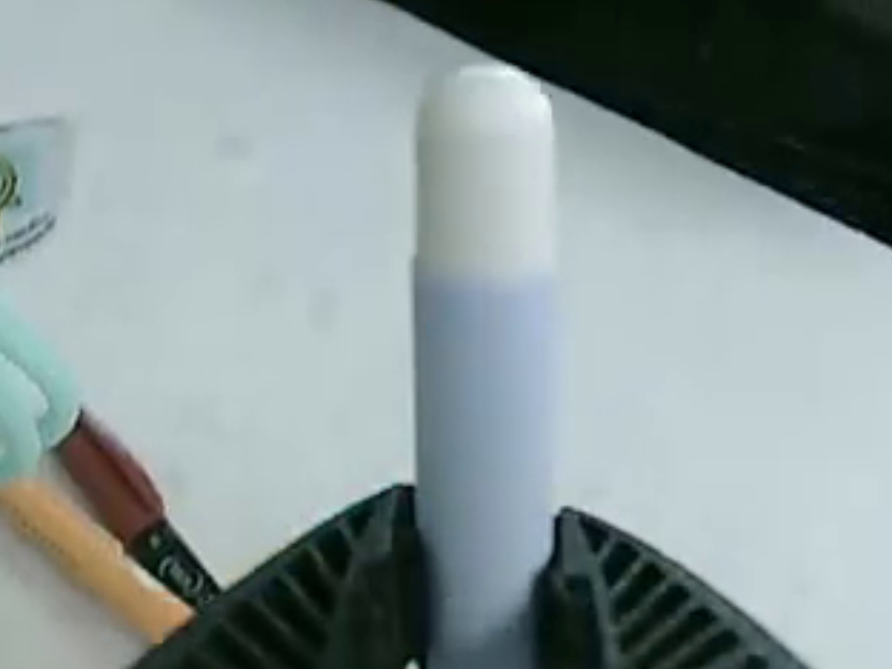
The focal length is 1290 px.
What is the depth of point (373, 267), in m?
0.443
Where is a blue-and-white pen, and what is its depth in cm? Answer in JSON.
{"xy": [487, 121], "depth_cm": 11.9}
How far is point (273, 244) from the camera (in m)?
0.435
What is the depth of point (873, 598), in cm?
44.5
